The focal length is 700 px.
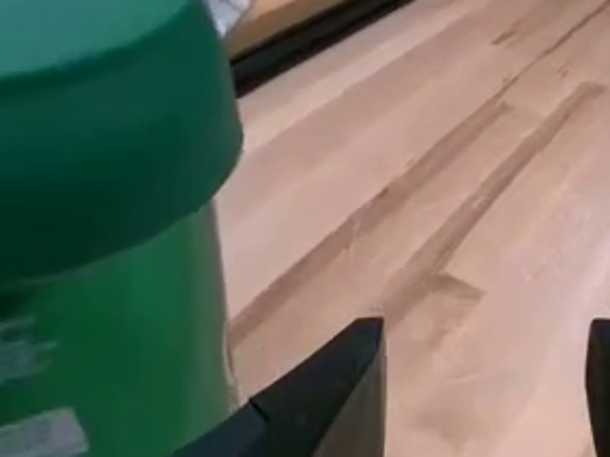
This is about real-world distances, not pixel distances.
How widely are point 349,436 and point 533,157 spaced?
37.7 cm

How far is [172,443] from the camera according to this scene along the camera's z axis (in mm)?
153

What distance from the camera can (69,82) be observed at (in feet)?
0.319

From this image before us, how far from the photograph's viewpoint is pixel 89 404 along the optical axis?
133 millimetres

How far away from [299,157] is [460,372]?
18.8 centimetres

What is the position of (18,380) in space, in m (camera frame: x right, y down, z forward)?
(-0.047, 0.025, 0.123)

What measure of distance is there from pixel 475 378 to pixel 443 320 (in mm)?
36

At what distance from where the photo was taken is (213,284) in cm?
14.8

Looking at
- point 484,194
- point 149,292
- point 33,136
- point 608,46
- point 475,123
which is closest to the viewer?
point 33,136

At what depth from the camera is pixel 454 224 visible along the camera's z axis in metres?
0.375

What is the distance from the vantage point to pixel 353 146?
1.449 feet

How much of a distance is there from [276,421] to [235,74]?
0.453 meters

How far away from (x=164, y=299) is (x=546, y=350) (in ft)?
0.715

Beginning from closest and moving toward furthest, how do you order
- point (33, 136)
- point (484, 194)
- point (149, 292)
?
point (33, 136)
point (149, 292)
point (484, 194)

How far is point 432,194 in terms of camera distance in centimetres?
39.7

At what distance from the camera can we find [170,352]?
140 mm

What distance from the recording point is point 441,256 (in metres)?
0.354

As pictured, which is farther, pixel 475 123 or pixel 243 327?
pixel 475 123

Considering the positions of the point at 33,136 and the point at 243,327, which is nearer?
the point at 33,136

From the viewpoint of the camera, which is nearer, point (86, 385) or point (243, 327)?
point (86, 385)

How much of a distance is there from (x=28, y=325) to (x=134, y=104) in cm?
4.1

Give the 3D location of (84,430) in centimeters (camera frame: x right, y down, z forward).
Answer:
(-4.0, 3.7, 13.5)

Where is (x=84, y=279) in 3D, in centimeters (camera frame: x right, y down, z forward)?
(-3.5, 0.8, 11.8)
